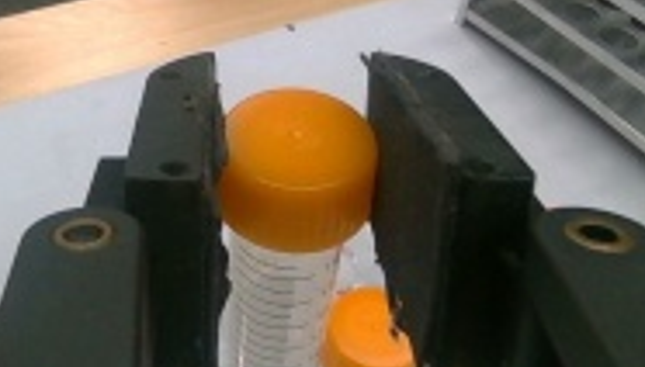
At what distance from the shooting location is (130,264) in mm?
68

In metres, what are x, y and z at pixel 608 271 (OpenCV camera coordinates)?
(0.025, 0.008, 0.072)

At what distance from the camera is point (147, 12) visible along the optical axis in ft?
1.491

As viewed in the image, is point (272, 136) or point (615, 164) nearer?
point (272, 136)

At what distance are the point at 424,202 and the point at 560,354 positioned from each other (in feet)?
0.074

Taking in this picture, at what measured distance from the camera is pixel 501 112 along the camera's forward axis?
0.399m

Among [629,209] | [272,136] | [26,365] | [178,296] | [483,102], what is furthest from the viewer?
[483,102]

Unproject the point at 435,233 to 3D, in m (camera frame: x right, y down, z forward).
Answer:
(0.012, 0.005, 0.084)

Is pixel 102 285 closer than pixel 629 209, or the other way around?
pixel 102 285

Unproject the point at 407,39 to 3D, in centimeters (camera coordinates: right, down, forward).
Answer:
(4.7, -8.2, 43.2)

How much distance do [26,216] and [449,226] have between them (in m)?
0.269

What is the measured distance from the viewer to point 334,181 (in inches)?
3.81

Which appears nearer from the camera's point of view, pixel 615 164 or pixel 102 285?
pixel 102 285

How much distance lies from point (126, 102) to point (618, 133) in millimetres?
247

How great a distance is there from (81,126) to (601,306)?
31.8 centimetres

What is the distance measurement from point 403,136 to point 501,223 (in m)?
0.018

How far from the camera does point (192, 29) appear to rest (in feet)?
1.467

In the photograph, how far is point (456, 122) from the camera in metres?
0.089

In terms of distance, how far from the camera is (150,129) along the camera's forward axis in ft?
0.279

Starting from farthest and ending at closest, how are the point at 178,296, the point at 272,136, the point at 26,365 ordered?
the point at 272,136
the point at 178,296
the point at 26,365

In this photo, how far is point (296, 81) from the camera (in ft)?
1.301

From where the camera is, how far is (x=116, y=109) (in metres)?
0.363

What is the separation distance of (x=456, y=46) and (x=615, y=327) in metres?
0.382
